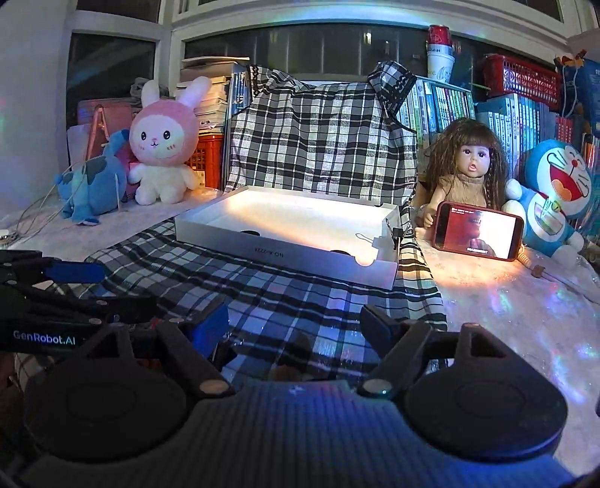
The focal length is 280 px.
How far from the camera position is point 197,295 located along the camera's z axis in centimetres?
26.2

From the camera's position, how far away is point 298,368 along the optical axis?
19.4 centimetres

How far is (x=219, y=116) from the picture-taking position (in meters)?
0.592

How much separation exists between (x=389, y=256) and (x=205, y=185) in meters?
0.491

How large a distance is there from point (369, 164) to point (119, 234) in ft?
1.530

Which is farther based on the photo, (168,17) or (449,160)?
(168,17)

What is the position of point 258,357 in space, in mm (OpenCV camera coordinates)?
(-30, 90, 200)

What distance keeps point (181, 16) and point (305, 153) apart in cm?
77.7

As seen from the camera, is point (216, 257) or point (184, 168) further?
point (184, 168)

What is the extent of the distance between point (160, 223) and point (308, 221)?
0.253m

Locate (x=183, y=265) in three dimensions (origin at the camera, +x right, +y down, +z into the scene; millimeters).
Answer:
(-137, 32, 319)

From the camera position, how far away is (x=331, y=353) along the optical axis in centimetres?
21.0

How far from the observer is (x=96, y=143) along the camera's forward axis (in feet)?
1.762

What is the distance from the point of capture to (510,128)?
0.437 meters

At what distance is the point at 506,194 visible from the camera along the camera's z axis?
406 millimetres

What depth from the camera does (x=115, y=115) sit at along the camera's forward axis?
52.9 centimetres

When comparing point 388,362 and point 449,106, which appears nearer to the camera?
point 388,362

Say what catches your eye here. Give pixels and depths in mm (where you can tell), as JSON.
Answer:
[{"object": "lit phone", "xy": [478, 234], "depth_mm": 383}, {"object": "blue cat", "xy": [554, 195]}, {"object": "shallow white box", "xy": [284, 258], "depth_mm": 323}, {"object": "black binder clip", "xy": [395, 234], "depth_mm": 358}, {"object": "doll", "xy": [465, 169], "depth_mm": 414}]
